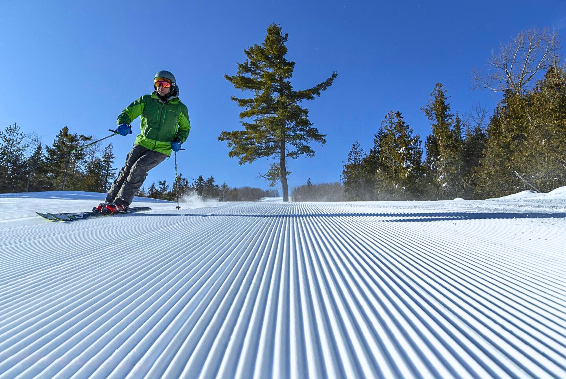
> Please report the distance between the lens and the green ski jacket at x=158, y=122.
345.4 cm.
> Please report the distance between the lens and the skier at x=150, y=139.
346.0 cm.
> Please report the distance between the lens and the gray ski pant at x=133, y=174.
346.3 cm.
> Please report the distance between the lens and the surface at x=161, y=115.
345.2 cm.
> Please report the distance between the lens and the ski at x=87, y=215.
344.6 cm.
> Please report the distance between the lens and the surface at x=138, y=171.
346.6 cm.
